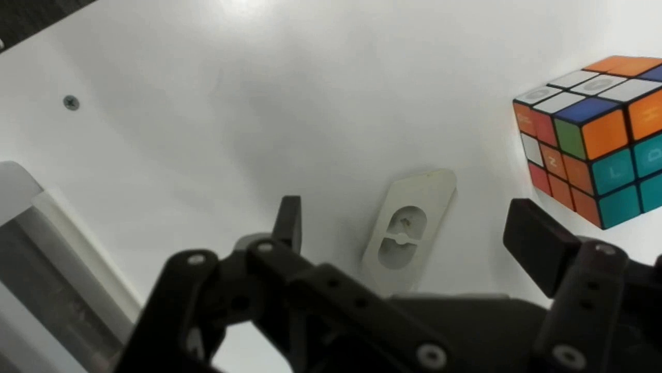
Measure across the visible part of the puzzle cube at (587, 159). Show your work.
Actual size ~ 8.1 cm
Edges: (587, 66), (587, 219)
Apparent size = 219 - 66 = 153 px
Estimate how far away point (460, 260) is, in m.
0.25
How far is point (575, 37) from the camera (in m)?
0.20
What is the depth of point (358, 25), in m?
0.19
